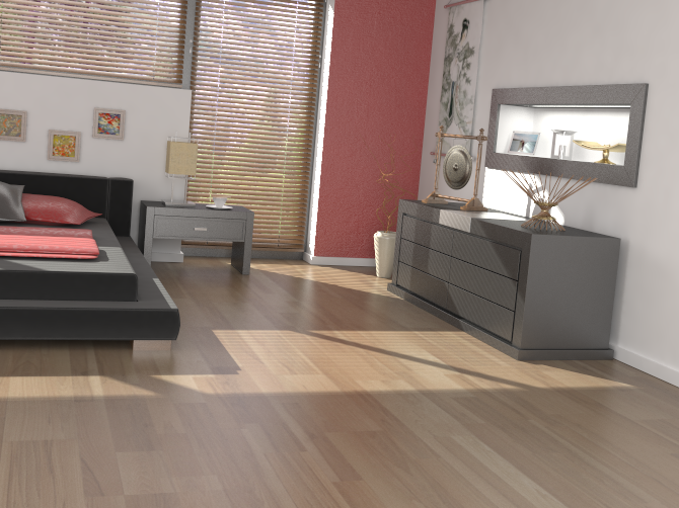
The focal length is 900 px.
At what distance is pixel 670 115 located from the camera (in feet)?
13.5

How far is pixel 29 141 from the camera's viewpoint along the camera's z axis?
5.92 metres

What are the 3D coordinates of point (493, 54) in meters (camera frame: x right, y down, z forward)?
(1.01, -1.32, 5.83)

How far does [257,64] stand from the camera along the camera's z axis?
658 centimetres

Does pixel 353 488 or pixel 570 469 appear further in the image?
pixel 570 469

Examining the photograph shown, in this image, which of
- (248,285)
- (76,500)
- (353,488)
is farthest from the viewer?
(248,285)

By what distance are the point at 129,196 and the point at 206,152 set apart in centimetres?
80

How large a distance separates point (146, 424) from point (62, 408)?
32cm

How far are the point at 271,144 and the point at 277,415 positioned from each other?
378cm

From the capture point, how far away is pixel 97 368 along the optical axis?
3580 mm

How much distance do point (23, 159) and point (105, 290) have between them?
2.37 meters

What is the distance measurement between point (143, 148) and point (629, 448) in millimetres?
4073

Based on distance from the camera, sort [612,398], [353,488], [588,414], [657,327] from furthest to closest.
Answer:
[657,327] → [612,398] → [588,414] → [353,488]

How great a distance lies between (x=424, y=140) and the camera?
6.85m

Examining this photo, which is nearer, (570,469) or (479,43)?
(570,469)

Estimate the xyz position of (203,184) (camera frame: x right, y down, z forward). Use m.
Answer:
(-1.00, -0.51, 6.60)

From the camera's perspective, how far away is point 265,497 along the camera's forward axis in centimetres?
249

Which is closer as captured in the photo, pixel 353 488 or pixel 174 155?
pixel 353 488

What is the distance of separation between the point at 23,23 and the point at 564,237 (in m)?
3.94

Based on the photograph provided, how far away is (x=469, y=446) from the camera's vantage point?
3.01m

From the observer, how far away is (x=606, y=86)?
4.58 meters

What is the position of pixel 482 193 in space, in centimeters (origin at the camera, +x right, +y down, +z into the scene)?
(95, -40, 590)

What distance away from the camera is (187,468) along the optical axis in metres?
2.65
